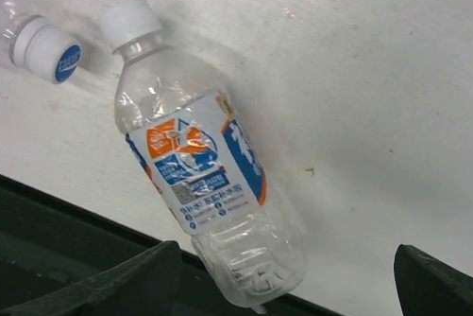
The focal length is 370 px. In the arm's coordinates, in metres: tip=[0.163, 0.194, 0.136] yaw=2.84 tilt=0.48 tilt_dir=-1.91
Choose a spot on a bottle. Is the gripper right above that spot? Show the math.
Bottle: at (177, 117)
Where the gripper would land: (285, 160)
Gap right in the image ≈ -0.058 m
Gap up in the image ≈ 0.042 m
Image right, in the arm's axes = (cos(yaw), sin(yaw)) = (cos(2.84), sin(2.84)) = (-0.955, 0.297)
Image up, in the arm's axes = (-sin(yaw), cos(yaw)) = (-0.297, -0.955)
Move = gap right · image right + gap up · image up = -0.058 · (-0.955, 0.297) + 0.042 · (-0.297, -0.955) = (0.043, -0.057) m
Goal = tip + move = (0.163, 0.194) + (0.043, -0.057) = (0.206, 0.137) m
Length of the move = √(0.043² + (-0.057)²) = 0.071 m
Lined up (within 0.02 m)? 0.071 ≥ 0.02, so no
